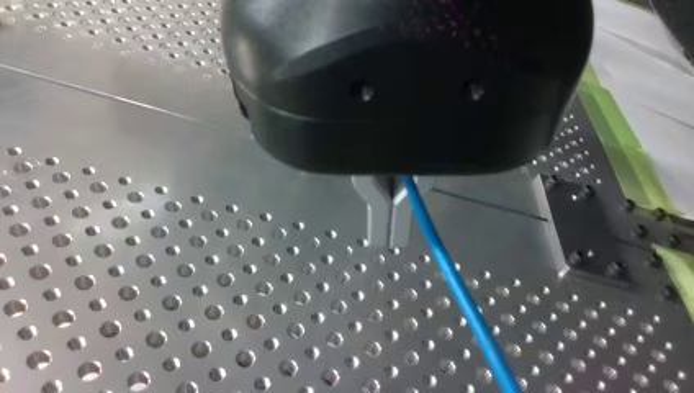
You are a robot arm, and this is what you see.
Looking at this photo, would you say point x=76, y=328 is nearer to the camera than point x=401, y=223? No
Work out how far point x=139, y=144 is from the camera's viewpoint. Around 30.4 cm
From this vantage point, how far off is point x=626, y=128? Around 51.6 cm
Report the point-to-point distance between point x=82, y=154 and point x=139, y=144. Around 3.2 cm
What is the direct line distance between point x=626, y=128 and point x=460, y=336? Around 36.6 cm
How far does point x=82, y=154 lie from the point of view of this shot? Around 28.5 cm
